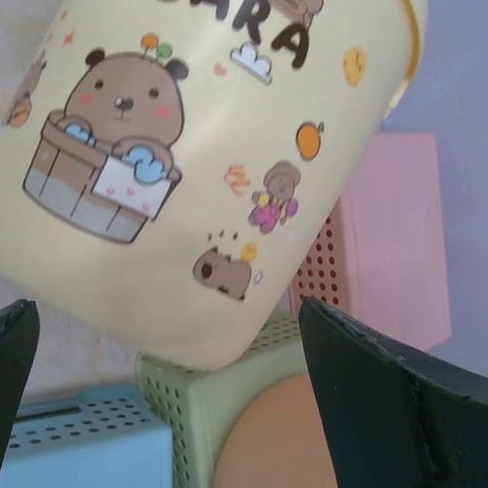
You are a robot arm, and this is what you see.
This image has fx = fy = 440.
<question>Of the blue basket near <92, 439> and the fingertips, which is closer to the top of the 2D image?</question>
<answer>the fingertips</answer>
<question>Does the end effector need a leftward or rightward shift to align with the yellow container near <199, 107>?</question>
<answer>right</answer>
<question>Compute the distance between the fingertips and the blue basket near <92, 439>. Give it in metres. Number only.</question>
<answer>0.219</answer>
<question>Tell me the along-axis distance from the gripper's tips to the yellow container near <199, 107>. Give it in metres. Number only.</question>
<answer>0.089</answer>
